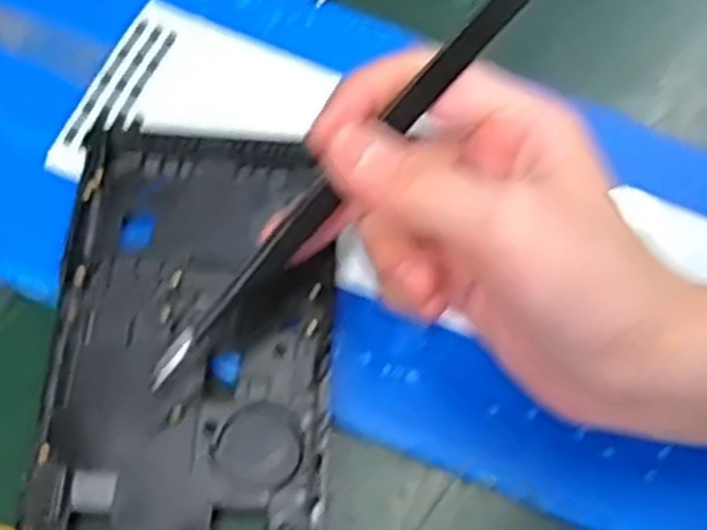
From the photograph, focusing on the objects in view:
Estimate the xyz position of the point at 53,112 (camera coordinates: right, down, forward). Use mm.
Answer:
(-92, -47, 295)

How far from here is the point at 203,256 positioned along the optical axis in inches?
10.75

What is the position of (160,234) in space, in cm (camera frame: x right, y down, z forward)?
(-5.5, -0.9, 27.6)

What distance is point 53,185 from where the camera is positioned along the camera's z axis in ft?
0.943

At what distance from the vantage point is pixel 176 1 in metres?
0.314

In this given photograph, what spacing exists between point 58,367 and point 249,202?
7.1 cm

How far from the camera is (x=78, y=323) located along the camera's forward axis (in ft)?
0.856

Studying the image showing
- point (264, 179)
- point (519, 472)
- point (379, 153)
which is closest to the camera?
point (379, 153)

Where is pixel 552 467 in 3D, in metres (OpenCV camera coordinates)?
(0.054, 0.055, 0.260)

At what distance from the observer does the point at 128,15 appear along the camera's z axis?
1.018ft

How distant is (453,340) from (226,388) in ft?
0.214

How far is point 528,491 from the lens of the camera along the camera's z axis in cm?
25.6

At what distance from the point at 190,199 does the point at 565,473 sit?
132mm

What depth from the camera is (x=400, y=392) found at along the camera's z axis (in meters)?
0.266

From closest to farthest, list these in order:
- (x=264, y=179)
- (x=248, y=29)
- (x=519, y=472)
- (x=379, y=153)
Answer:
1. (x=379, y=153)
2. (x=519, y=472)
3. (x=264, y=179)
4. (x=248, y=29)

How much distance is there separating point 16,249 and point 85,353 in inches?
1.66

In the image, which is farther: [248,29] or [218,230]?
[248,29]

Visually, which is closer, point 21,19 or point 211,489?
point 211,489

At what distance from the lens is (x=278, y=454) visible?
25.4cm

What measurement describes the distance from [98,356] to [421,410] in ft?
0.291

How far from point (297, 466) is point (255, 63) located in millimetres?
129

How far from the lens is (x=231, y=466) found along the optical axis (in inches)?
9.90

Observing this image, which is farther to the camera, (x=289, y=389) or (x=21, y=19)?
(x=21, y=19)
